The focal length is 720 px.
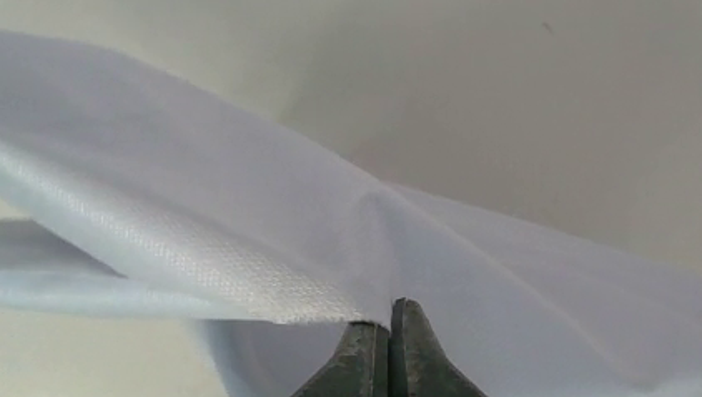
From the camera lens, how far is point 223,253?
0.482ft

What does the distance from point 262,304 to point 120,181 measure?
4.6cm

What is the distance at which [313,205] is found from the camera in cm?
16.9

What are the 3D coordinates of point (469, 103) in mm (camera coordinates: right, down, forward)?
(81, -63, 482)

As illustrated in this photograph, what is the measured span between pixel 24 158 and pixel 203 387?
0.324 meters

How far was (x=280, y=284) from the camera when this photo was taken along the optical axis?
14.3 centimetres

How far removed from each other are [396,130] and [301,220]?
0.323 meters

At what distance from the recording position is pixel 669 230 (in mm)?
464

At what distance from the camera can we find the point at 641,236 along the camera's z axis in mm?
464

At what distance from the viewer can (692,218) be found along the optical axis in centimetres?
46.4

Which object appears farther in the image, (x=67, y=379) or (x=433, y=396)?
(x=67, y=379)

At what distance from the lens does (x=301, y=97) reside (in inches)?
19.15

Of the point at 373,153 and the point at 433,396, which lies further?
the point at 373,153

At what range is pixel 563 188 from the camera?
47.1cm

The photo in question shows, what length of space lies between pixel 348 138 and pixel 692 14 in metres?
0.254

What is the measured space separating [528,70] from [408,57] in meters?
0.082

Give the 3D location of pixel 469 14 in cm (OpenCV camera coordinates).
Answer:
(8.2, -12.6, 49.1)

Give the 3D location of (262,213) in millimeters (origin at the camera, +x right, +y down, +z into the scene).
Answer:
(-20, 4, 163)

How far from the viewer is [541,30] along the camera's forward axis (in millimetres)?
488

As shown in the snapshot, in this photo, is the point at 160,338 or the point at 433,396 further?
the point at 160,338

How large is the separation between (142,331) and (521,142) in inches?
10.91
